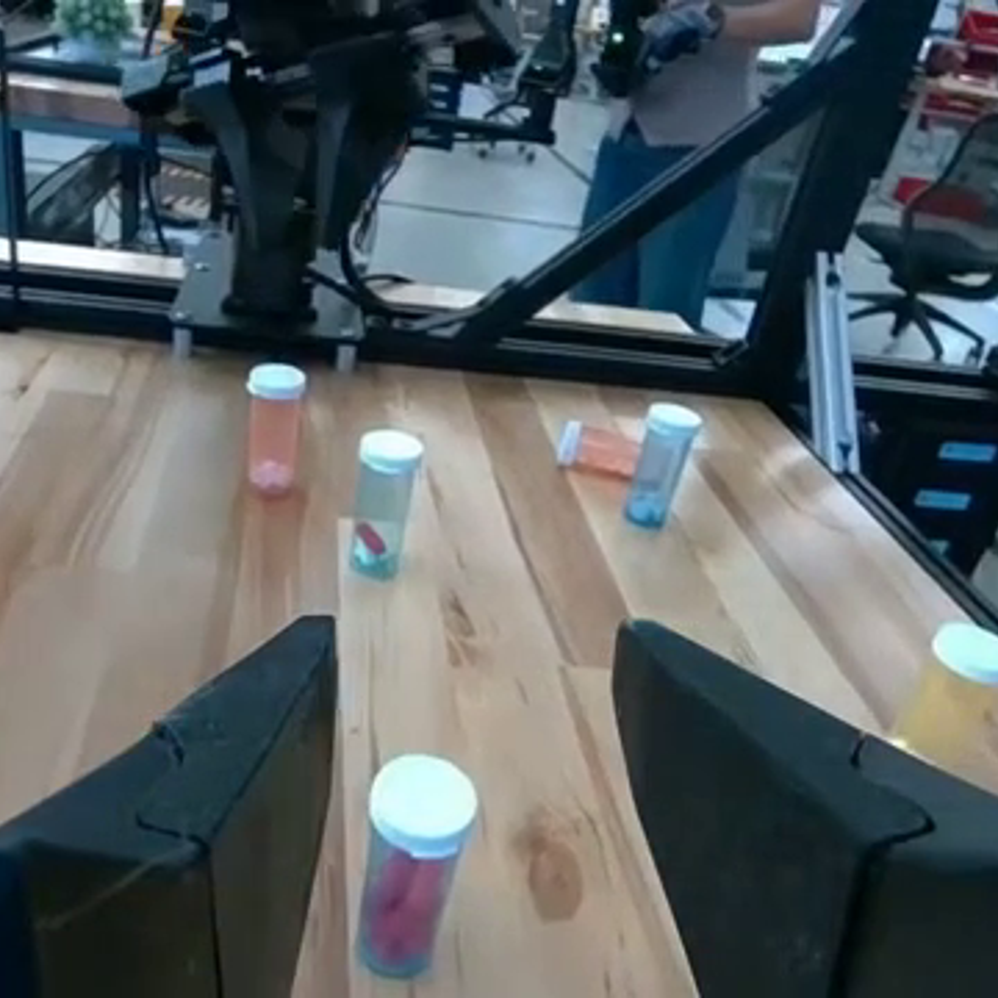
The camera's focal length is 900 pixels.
> If a marble started at the yellow bottle near [960, 688] and rolled straight toward the right edge of the photo, would it cross the photo's centre line?
No
> With y measured upward from the image's bottom edge, which of the pink bottle near [273, 428] or the yellow bottle near [960, 688] comes first when sorting by y descending?
The pink bottle
> If you cut the photo vertically between the yellow bottle near [960, 688] and the teal bottle near [383, 500], would the teal bottle near [383, 500] be on the right-hand piece?
No
